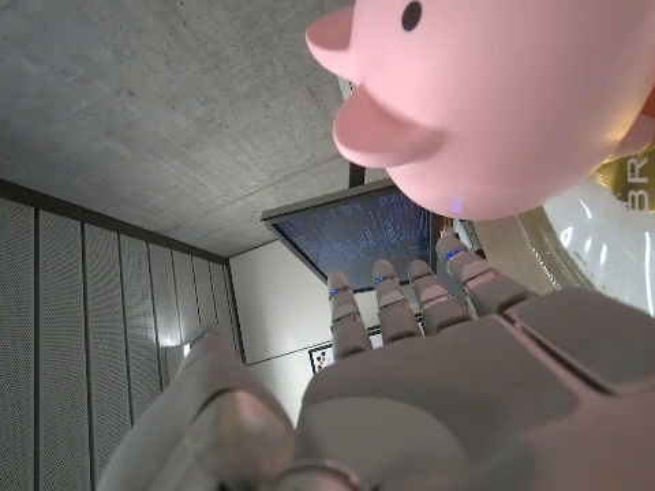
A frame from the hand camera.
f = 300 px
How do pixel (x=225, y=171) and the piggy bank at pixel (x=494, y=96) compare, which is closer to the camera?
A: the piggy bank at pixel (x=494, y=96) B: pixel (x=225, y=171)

A

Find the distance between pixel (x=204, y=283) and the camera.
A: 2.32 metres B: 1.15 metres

A

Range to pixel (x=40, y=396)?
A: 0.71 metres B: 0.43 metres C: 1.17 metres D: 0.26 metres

C

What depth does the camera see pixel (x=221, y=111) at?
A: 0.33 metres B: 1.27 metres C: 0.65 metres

B

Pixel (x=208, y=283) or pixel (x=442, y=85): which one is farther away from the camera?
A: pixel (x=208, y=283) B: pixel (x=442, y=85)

A

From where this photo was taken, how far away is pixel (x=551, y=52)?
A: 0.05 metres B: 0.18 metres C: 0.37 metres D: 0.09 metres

D

